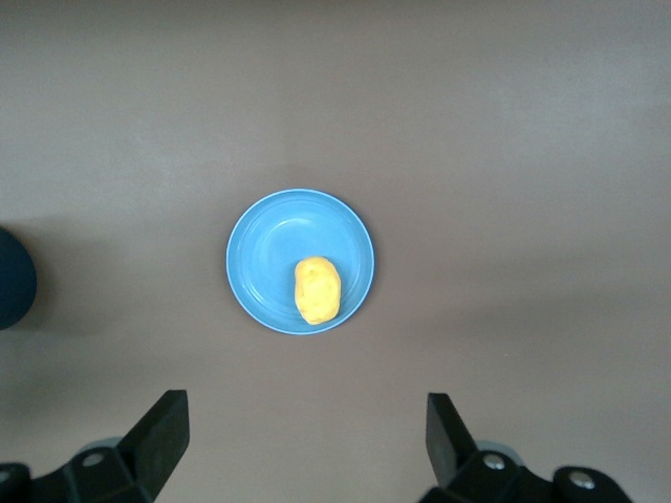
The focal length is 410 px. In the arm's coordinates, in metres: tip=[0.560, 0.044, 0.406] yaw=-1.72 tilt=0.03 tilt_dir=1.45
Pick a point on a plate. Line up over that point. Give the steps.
Plate: pixel (262, 262)
Spot straight below the gripper: (335, 262)
Error right in the image ≈ -0.100 m
Error up in the image ≈ 0.001 m
Image right, in the arm's axes = (cos(yaw), sin(yaw)) = (cos(-1.72), sin(-1.72)) = (-0.149, -0.989)
Image up, in the arm's axes = (-sin(yaw), cos(yaw)) = (0.989, -0.149)
Move = error right * image right + error up * image up = -0.100 * (-0.149, -0.989) + 0.001 * (0.989, -0.149) = (0.016, 0.099) m
Target = tip + move = (0.560, 0.044) + (0.016, 0.099) = (0.576, 0.143) m
Length of the move = sqrt(0.016^2 + 0.099^2) = 0.100 m
Lined up to begin with (within 0.02 m)? 0.100 >= 0.02, so no
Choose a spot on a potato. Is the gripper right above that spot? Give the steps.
Potato: pixel (316, 289)
Spot straight below the gripper: (335, 262)
Error right in the image ≈ -0.024 m
Error up in the image ≈ -0.029 m
Image right, in the arm's axes = (cos(yaw), sin(yaw)) = (cos(-1.72), sin(-1.72)) = (-0.149, -0.989)
Image up, in the arm's axes = (-sin(yaw), cos(yaw)) = (0.989, -0.149)
Move = error right * image right + error up * image up = -0.024 * (-0.149, -0.989) + (-0.029) * (0.989, -0.149) = (-0.025, 0.028) m
Target = tip + move = (0.560, 0.044) + (-0.025, 0.028) = (0.535, 0.072) m
Length of the move = sqrt((-0.025)^2 + 0.028^2) = 0.038 m
Lined up (within 0.02 m)? 0.038 >= 0.02, so no
